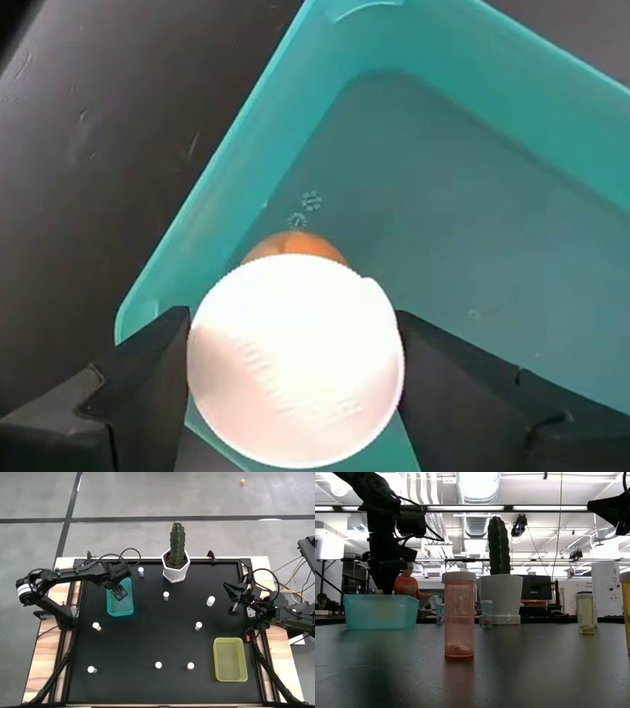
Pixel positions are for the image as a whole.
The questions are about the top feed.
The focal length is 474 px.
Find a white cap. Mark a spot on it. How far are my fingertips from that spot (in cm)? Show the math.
Where the fingertips would meet: pixel (291, 328), depth ≈ 11.0 cm
White cap: pixel (295, 360), depth ≈ 9.2 cm
Forward = object depth − fingertip depth = 9.2 − 11.0 = -1.8 cm
Right of the fingertips ≈ -0.1 cm
Down from the fingertips ≈ 0.3 cm
Total distance = √(forward² + right² + down²) = √((-1.8)² + (-0.1)² + 0.3²) = 1.8 cm
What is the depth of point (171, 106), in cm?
18.3
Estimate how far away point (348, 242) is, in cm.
17.2
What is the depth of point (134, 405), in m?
0.066
